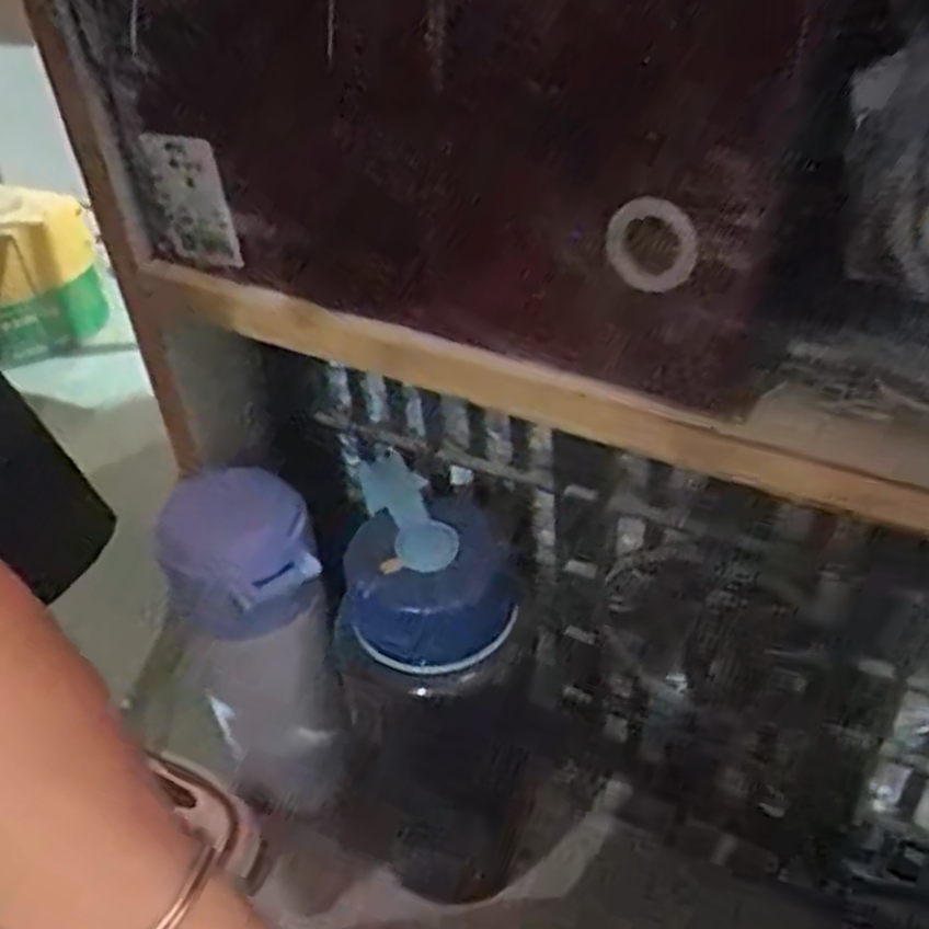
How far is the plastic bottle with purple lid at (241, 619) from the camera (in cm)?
44.7
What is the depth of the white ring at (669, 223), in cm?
24.6
